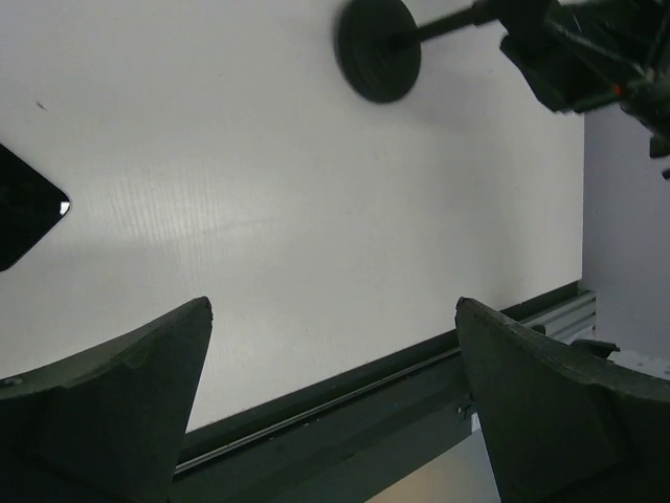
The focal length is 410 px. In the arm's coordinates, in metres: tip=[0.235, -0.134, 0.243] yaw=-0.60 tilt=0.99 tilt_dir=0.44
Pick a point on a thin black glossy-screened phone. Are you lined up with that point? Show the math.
Thin black glossy-screened phone: pixel (34, 204)
Going straight down, the gripper lands at: (162, 260)
Error right in the image ≈ -0.084 m
Error up in the image ≈ 0.043 m
Image right, in the arm's axes = (cos(yaw), sin(yaw)) = (cos(-0.60), sin(-0.60)) = (0.825, -0.565)
Image up, in the arm's axes = (-sin(yaw), cos(yaw)) = (0.565, 0.825)
Move = error right × image right + error up × image up = -0.084 × (0.825, -0.565) + 0.043 × (0.565, 0.825) = (-0.045, 0.083) m
Target = tip + move = (0.235, -0.134) + (-0.045, 0.083) = (0.190, -0.051) m
Distance to move = √((-0.045)² + 0.083²) = 0.094 m
Lined up (within 0.02 m)? 0.094 ≥ 0.02, so no
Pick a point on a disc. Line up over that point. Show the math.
Disc: pixel (382, 73)
Going straight down, the gripper lands at: (162, 260)
Error right in the image ≈ 0.218 m
Error up in the image ≈ 0.186 m
Image right, in the arm's axes = (cos(yaw), sin(yaw)) = (cos(-0.60), sin(-0.60)) = (0.825, -0.565)
Image up, in the arm's axes = (-sin(yaw), cos(yaw)) = (0.565, 0.825)
Move = error right × image right + error up × image up = 0.218 × (0.825, -0.565) + 0.186 × (0.565, 0.825) = (0.285, 0.030) m
Target = tip + move = (0.235, -0.134) + (0.285, 0.030) = (0.520, -0.104) m
Distance to move = √(0.285² + 0.030²) = 0.287 m
Lined up before the move (within 0.02 m)? 0.287 ≥ 0.02, so no
